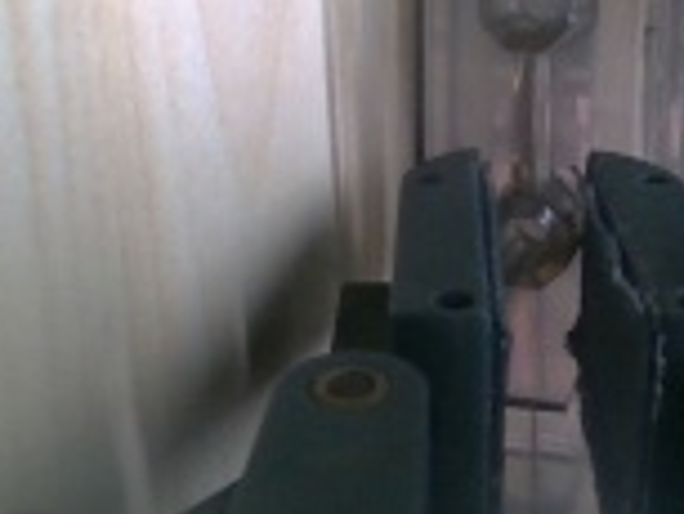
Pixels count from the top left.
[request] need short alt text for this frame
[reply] Dark gripper jaws around a shiny round knob
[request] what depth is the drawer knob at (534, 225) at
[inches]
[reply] 4.1 inches.
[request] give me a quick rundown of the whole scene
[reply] A dark two-fingered gripper reaches in from the bottom right, with its jaws open on either side of a shiny rounded object. A similar rounded object is visible further up, against a pale, pinkish, see-through-looking surface. Light wood-grain material with a soft shadow fills the left side, and the image is blurry.
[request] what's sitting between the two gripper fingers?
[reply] a shiny round knob-like object
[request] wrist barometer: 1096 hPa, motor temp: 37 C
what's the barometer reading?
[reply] 1096 hPa
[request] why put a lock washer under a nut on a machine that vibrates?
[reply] It helps keep the nut from working loose as the machine shakes.
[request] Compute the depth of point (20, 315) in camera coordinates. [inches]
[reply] 2.6 inches.
